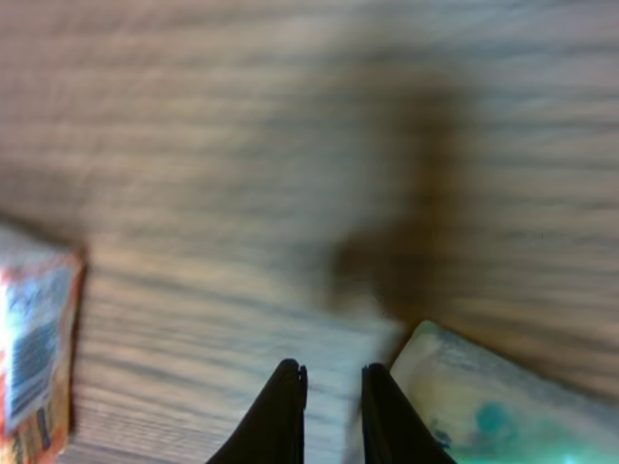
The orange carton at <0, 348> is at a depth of 11 cm.
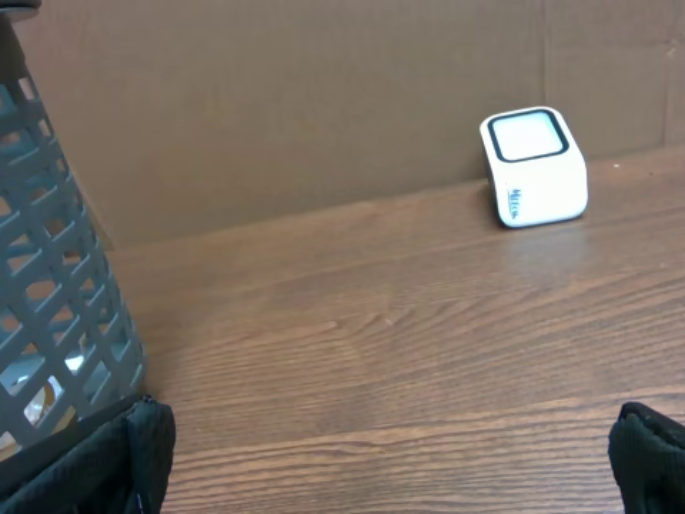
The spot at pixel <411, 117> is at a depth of 58 cm.
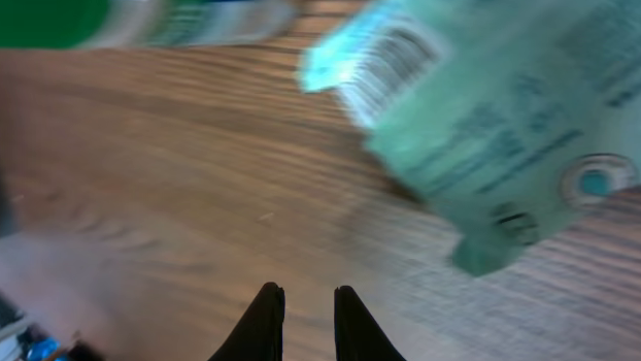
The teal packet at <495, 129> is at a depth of 7 cm.
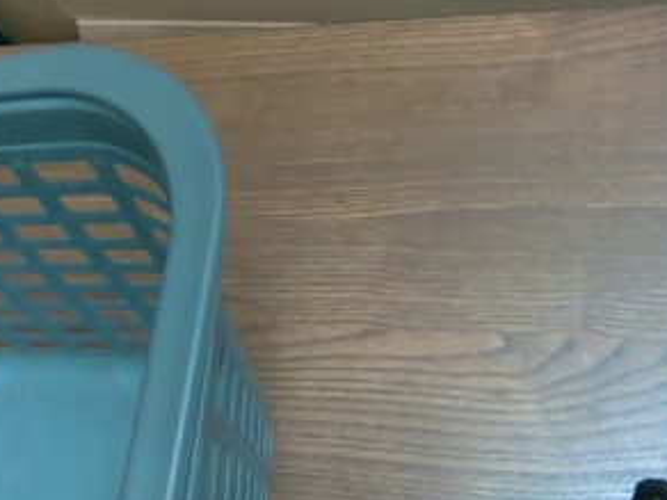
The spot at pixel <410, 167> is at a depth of 53 cm.
